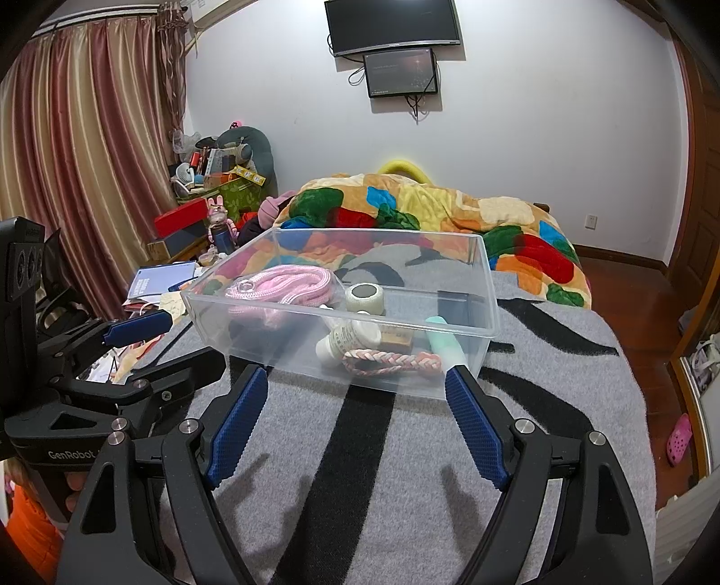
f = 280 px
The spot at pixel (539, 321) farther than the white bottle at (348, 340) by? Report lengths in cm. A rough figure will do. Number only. 6
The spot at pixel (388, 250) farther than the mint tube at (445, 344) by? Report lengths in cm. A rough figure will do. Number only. 15
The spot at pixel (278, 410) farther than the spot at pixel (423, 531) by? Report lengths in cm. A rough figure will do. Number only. 9
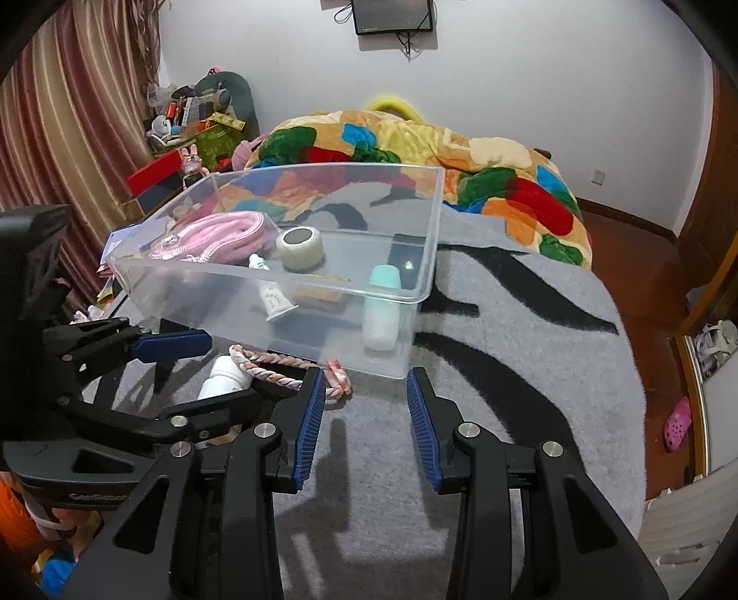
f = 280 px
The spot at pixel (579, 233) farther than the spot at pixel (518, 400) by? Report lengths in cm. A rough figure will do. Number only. 28
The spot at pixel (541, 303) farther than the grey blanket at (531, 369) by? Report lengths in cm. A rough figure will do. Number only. 4
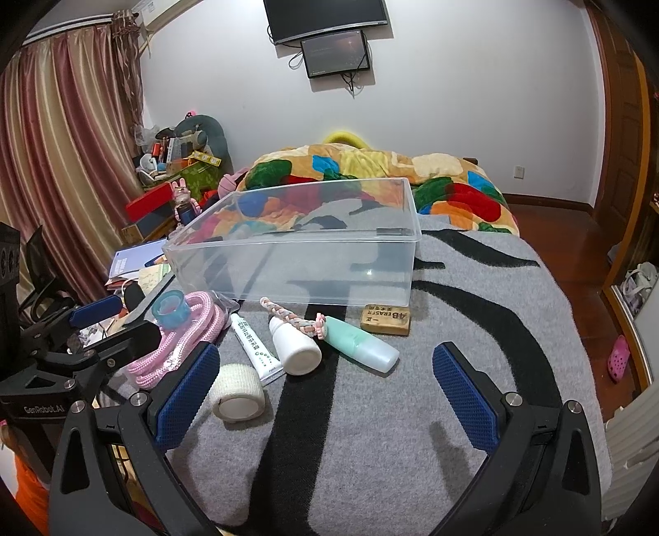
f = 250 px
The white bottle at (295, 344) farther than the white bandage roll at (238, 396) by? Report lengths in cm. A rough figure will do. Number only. 3
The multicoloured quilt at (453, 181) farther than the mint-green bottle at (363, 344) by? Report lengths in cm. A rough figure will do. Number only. 47
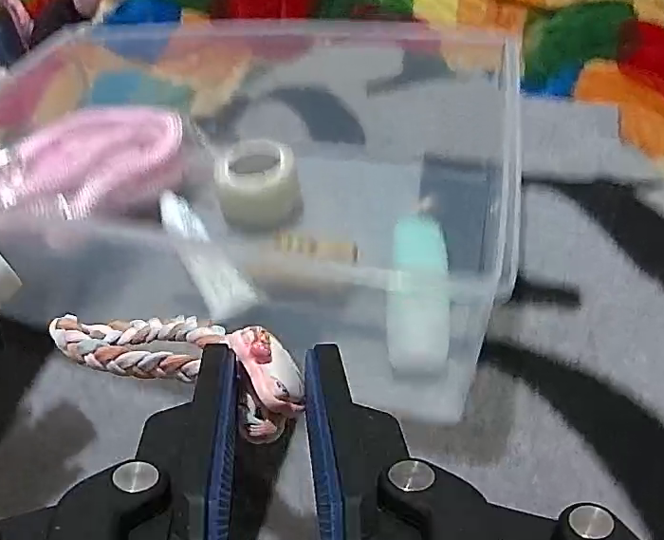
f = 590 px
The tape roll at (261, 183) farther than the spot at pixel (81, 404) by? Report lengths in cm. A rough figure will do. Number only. 5
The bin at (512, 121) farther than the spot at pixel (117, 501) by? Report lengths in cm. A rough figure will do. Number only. 13
